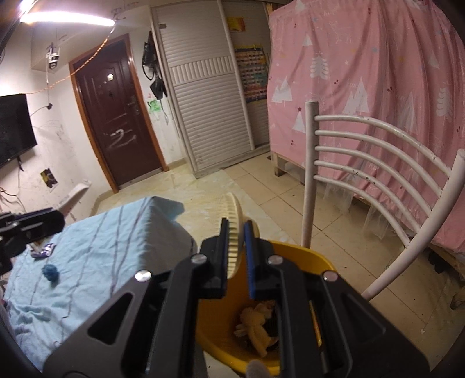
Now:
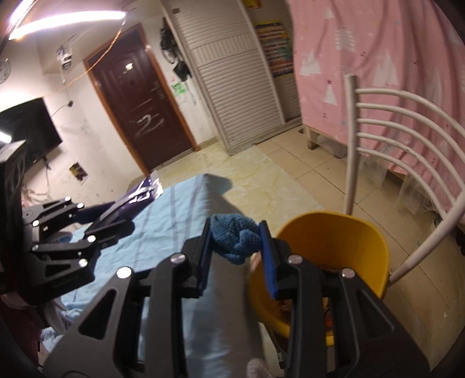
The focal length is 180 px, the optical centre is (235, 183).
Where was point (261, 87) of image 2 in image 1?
[233, 111]
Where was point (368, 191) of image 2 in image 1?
[333, 218]
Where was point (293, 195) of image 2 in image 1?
[256, 221]
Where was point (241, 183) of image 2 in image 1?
[206, 206]
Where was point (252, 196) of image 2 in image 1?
[214, 220]
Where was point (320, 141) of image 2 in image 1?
[287, 168]
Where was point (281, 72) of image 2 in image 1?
[255, 98]
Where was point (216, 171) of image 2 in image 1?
[180, 193]
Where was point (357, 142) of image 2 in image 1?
[315, 170]
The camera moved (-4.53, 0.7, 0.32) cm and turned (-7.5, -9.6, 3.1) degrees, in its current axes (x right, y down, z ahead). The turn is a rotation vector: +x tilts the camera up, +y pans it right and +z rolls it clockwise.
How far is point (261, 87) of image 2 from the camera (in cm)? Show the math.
In image 1: (233, 111)
Lens distortion: too large to triangulate
Estimated depth ≈ 169.5 cm
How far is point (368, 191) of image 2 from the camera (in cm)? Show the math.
In image 1: (333, 218)
Lens distortion: too large to triangulate
Estimated depth ≈ 97.7 cm
